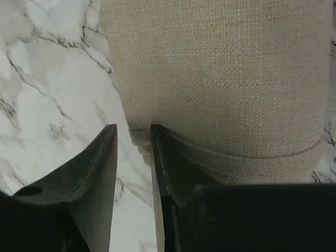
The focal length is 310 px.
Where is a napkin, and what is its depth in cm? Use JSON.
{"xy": [223, 19], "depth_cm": 9.6}
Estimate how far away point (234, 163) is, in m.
0.117
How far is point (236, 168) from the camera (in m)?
0.118
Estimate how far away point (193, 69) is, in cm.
10.9
